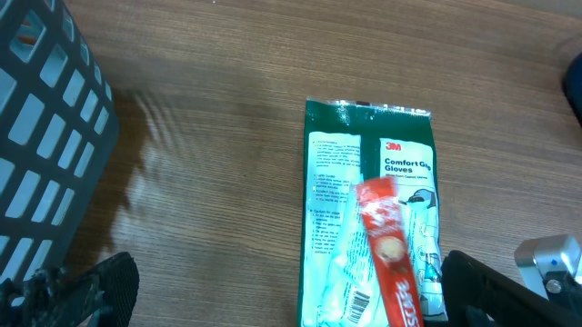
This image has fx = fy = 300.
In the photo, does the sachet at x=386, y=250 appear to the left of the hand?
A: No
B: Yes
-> A
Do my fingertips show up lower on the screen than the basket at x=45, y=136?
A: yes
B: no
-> A
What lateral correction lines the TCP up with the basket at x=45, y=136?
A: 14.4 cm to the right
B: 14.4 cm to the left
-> B
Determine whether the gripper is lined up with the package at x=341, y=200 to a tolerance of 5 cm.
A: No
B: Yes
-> A
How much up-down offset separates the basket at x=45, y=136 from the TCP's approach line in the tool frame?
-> 1.2 cm up
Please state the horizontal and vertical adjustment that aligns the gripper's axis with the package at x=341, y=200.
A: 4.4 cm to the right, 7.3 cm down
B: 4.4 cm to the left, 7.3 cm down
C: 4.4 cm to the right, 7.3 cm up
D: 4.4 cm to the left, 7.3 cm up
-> A
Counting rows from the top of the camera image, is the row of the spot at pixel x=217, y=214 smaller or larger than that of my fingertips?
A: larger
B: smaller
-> B
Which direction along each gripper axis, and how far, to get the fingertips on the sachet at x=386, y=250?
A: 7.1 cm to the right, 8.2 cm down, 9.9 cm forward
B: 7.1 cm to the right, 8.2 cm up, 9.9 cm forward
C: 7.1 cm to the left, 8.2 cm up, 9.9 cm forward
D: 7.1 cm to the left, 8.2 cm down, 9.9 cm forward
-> A
